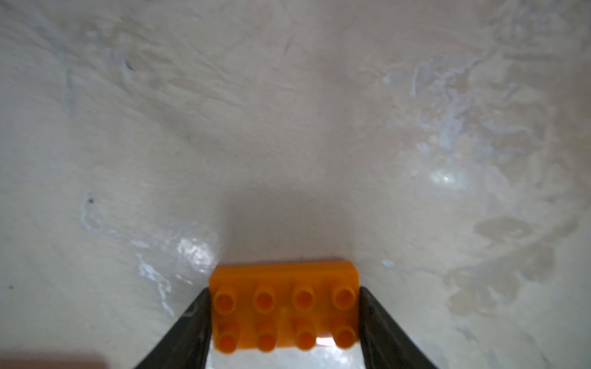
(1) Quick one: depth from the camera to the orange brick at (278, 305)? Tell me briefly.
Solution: Looks like 87 mm.
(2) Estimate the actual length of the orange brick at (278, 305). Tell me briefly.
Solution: close to 61 mm
